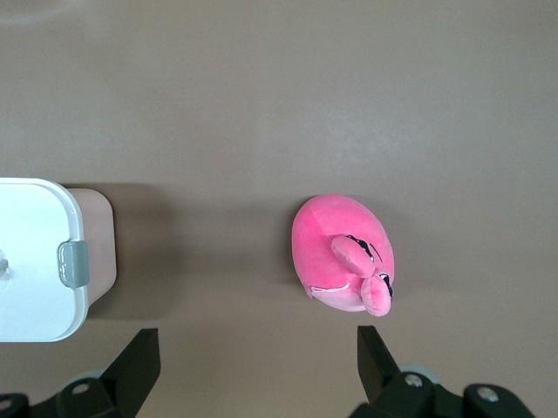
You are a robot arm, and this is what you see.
To keep a tool well away from the bright pink toy, on which side of the lid should it wait, left or right in the image? left
After a horizontal flip (left swapped with right), which half of the image would the lid be in, right or left? right
In the camera's view, which direction should the gripper travel to get farther from the bright pink toy, left or right? left
